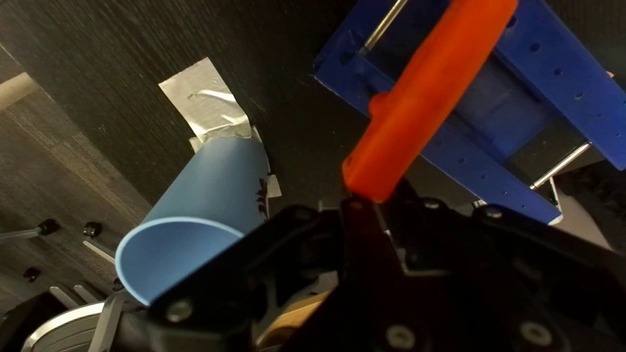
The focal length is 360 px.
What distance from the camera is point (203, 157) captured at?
0.273 metres

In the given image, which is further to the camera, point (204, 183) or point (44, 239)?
point (44, 239)

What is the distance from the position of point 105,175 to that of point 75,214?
11.93 inches

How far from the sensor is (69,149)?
147.1 cm

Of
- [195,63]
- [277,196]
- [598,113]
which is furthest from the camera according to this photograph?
[277,196]

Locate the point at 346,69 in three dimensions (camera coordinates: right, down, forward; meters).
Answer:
(0.022, -0.072, 0.240)

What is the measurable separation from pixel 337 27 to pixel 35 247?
6.887ft

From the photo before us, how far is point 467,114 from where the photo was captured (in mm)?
297

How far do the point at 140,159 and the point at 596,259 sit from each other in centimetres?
34.3

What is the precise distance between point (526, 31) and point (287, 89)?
0.558 feet

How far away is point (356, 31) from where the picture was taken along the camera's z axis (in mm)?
248

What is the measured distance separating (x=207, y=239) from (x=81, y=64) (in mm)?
178

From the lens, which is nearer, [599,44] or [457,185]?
[599,44]

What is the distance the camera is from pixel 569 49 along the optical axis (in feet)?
0.682

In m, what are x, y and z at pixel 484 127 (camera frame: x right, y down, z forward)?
(0.144, -0.042, 0.302)

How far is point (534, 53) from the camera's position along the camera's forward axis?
0.692 feet

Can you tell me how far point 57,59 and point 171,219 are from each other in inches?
7.97

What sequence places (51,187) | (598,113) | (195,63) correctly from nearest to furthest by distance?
(598,113) < (195,63) < (51,187)

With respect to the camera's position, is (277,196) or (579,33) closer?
(579,33)

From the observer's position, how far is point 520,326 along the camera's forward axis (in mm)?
69

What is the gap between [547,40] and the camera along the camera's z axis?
20.7 centimetres

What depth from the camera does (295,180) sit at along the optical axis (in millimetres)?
344

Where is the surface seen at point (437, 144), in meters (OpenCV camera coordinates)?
(0.081, -0.021, 0.234)
